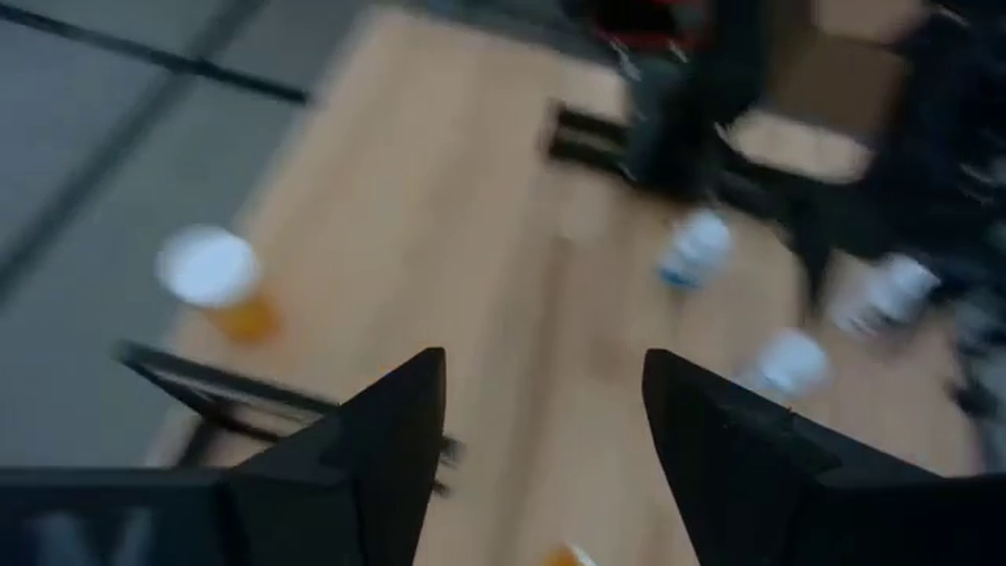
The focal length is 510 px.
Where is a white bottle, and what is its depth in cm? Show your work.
Position in the image: (697, 253)
Endpoints: (666, 281), (724, 223)
Apparent size = √((724 - 666)² + (281 - 223)²) = 82 px
Actual size ≈ 8.9 cm
Distance from the camera = focal length · actual size / apparent size = 510 · 8.9 / 82 = 55.4 cm
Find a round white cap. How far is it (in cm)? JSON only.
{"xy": [208, 264], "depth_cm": 27.8}
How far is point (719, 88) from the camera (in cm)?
50.1
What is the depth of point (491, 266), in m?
0.38
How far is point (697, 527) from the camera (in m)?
0.09
